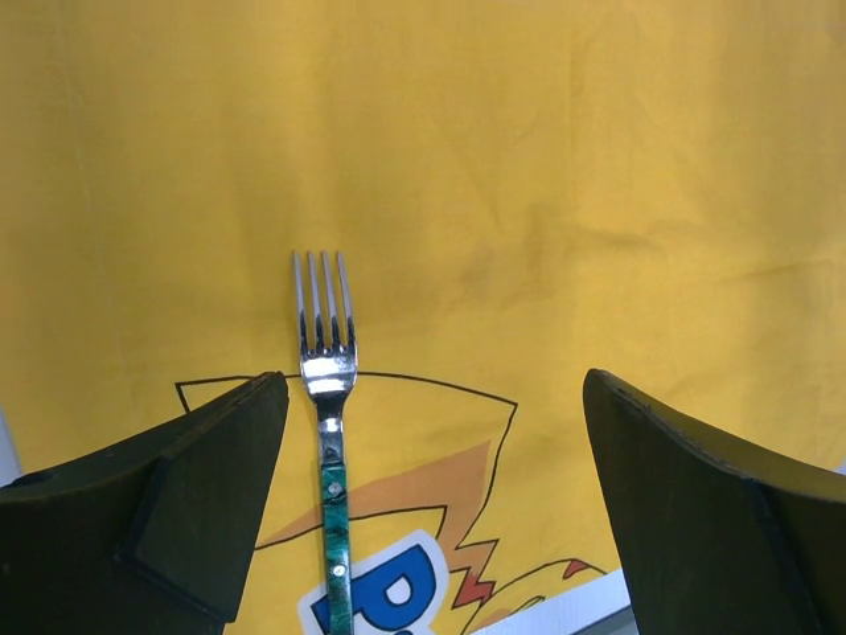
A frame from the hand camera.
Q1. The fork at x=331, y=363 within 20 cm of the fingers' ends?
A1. yes

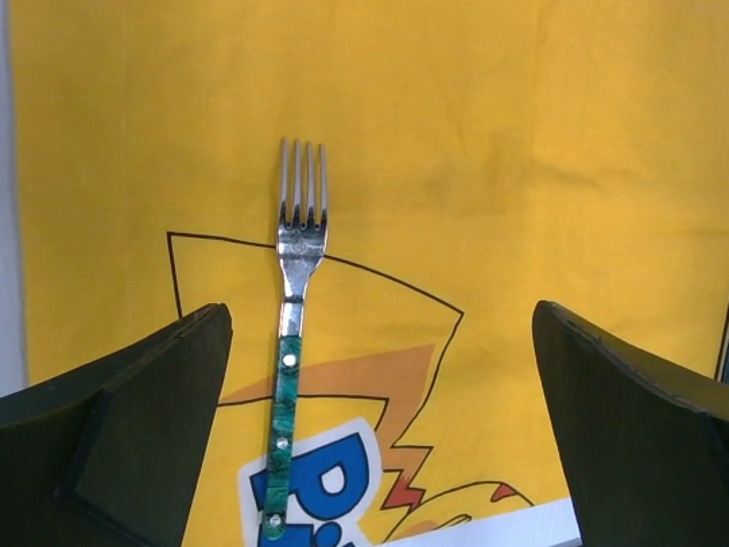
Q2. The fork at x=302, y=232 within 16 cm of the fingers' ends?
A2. yes

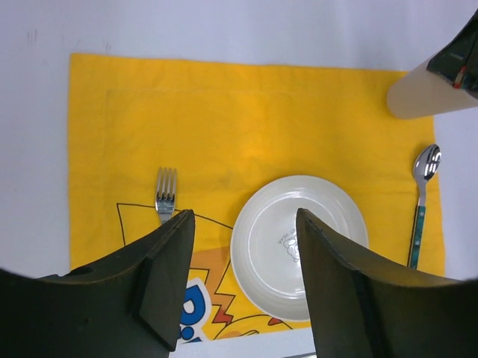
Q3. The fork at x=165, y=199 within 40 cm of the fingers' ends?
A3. yes

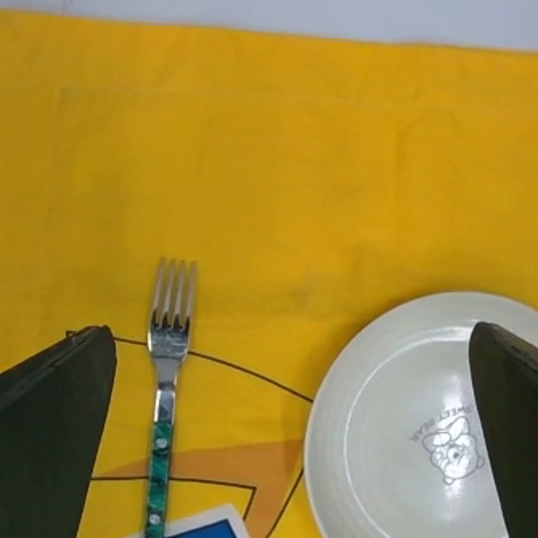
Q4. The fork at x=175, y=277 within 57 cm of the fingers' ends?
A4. yes

